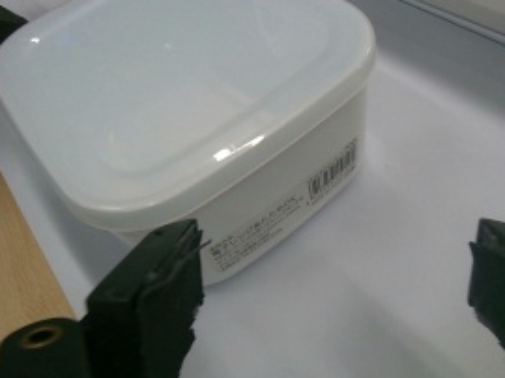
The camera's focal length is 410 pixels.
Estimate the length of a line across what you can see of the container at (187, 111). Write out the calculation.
Real size: about 11.6 cm
Opposite edges: (25, 141), (361, 141)
Size in pixels = 361 - 25 = 336 px
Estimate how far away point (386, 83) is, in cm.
21.1
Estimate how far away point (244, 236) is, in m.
0.151
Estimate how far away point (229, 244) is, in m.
0.148
